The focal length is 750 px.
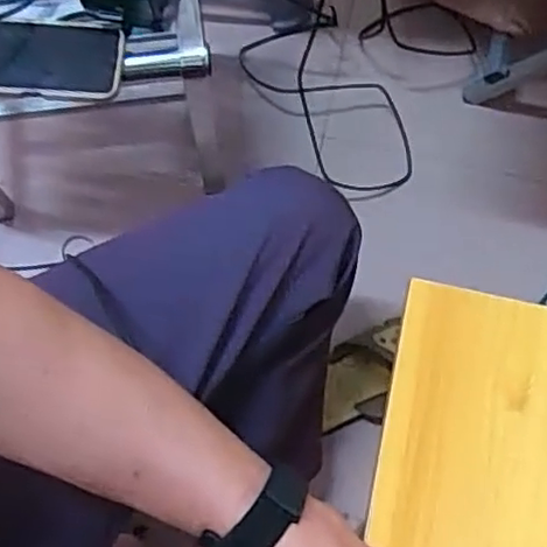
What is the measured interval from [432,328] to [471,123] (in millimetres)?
645

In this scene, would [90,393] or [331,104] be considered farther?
[331,104]

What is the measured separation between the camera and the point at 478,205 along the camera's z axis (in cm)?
101.8

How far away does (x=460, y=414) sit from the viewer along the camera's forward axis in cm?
44.6

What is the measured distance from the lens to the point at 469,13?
97.3cm

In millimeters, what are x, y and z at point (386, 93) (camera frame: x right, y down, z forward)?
(153, -243, 1010)

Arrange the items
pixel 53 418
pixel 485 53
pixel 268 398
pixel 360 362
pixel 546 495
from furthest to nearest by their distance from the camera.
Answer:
pixel 485 53, pixel 360 362, pixel 268 398, pixel 546 495, pixel 53 418

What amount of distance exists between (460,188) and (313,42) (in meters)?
0.281

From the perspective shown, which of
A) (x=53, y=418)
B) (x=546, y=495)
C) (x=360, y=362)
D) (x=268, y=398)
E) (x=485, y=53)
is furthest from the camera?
(x=485, y=53)

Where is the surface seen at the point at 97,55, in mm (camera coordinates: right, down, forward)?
(-157, -194, 673)

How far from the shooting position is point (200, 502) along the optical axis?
0.370 meters

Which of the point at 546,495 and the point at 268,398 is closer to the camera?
the point at 546,495

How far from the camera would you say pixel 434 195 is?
1.028 metres

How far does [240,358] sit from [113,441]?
25.9 cm

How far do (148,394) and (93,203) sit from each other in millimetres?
604

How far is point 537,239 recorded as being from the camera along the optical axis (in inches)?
39.42

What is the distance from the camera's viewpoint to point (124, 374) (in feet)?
1.225

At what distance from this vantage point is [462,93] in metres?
1.014

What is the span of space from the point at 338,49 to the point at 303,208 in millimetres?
458

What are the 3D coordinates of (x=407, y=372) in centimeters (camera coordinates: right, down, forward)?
(8.2, 6.1, 45.2)

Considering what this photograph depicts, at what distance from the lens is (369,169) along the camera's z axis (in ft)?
3.206

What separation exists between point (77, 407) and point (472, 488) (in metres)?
0.234

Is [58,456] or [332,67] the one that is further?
[332,67]
